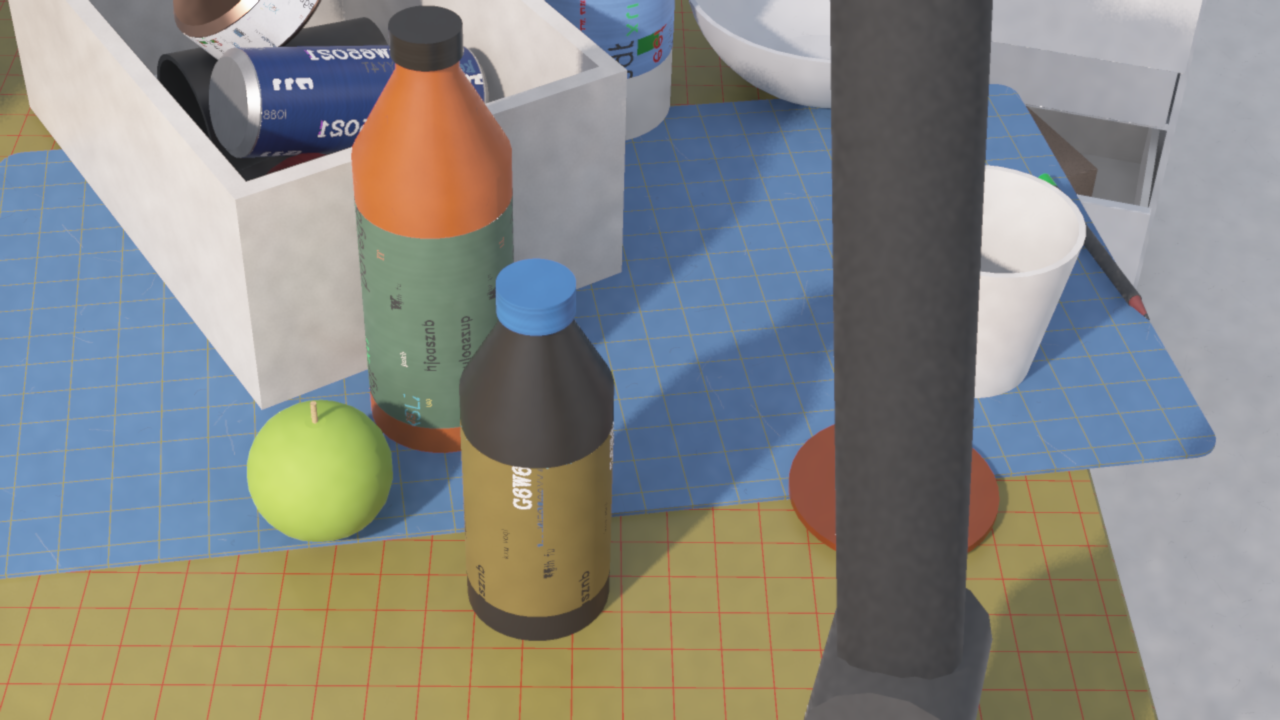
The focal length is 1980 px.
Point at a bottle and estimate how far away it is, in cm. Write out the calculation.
Pixel: (428, 229)
Edges: (357, 231), (512, 227)
Apparent size = sqrt((512 - 357)^2 + (231 - 227)^2) = 155 px
Actual size: about 6.6 cm
Distance = focal length * actual size / apparent size = 1980 * 6.6 / 155 = 84.3 cm
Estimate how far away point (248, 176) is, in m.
1.058
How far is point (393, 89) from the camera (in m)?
0.806
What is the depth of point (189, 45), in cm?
113.4
